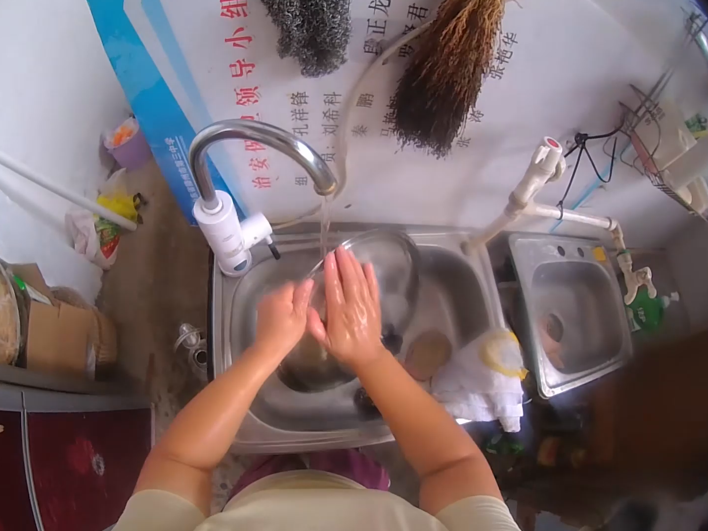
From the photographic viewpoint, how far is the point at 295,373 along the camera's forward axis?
0.459m

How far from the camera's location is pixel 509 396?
0.460 m

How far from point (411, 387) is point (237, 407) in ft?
0.702

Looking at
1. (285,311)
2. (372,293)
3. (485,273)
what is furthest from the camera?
(485,273)

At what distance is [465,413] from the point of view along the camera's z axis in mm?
457

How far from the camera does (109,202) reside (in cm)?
124.2

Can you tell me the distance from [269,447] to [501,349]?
42.8 cm

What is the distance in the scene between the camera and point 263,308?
0.368 m

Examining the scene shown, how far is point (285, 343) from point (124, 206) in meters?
1.527

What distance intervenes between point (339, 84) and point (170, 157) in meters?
0.240

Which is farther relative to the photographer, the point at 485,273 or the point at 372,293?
the point at 485,273

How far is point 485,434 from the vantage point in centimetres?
117.8

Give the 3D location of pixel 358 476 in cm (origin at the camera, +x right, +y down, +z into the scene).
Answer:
(2.1, 39.8, 47.8)

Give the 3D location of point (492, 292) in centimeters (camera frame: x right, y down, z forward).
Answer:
(27.1, 5.0, 55.2)

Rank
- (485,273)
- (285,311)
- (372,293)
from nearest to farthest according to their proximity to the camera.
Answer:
1. (285,311)
2. (372,293)
3. (485,273)

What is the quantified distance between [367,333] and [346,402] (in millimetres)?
280

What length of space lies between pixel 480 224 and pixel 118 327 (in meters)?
1.496

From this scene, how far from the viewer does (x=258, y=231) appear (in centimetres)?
43.8

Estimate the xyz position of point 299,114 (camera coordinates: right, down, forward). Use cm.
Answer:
(-6.1, -18.2, 33.1)

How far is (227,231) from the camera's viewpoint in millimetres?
364

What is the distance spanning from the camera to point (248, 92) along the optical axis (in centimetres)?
28.9
